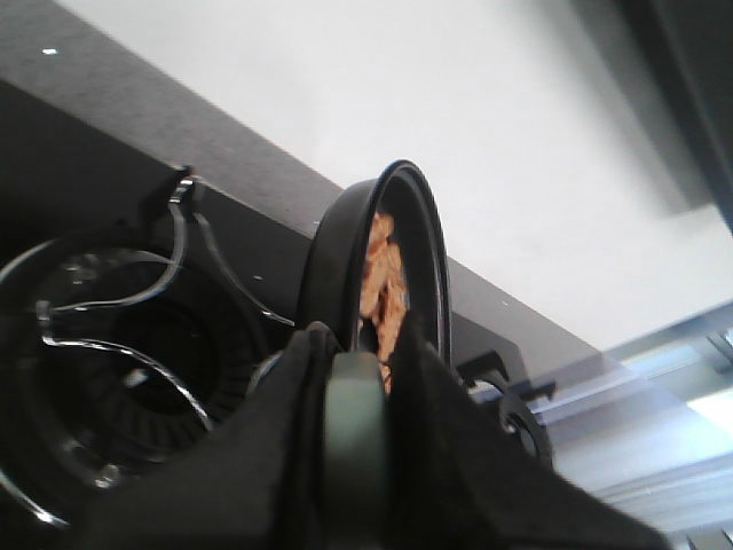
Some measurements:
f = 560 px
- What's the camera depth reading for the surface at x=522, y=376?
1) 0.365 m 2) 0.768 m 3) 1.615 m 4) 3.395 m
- 2)
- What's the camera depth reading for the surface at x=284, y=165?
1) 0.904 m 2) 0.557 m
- 2)
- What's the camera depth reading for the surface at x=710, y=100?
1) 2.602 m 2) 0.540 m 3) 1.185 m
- 2)
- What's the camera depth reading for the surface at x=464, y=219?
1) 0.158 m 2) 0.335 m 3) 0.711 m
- 3)
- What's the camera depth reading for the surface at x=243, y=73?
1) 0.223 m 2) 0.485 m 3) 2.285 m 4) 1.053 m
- 2)
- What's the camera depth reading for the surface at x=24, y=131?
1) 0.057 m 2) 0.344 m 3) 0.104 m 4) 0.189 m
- 2)
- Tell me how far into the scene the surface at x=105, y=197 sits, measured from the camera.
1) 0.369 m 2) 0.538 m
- 1)
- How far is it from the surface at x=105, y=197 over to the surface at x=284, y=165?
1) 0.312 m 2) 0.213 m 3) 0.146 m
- 2)
